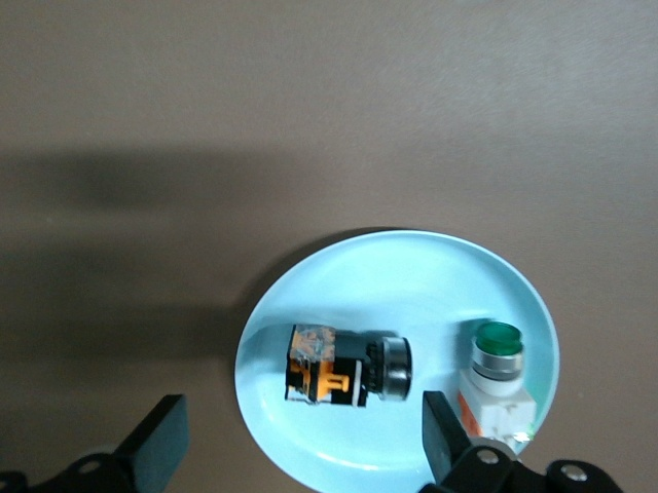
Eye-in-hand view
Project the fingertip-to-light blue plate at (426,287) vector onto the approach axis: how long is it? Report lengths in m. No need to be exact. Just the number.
0.07
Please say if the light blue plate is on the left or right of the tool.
right
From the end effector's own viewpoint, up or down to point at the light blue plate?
up
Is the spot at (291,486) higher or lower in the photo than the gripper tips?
lower
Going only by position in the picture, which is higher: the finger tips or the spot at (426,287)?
the spot at (426,287)
